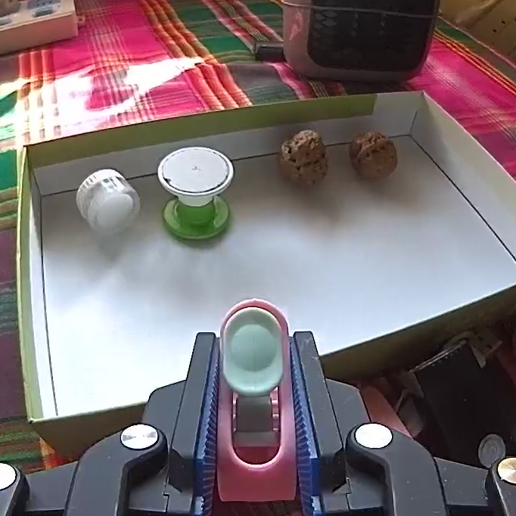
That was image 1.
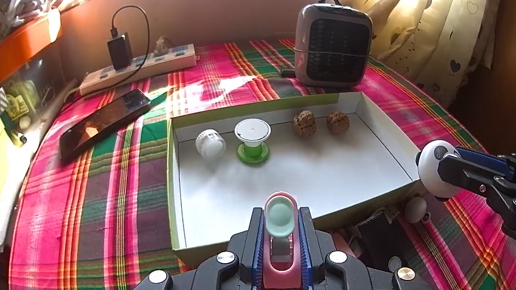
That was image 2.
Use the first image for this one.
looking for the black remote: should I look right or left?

right

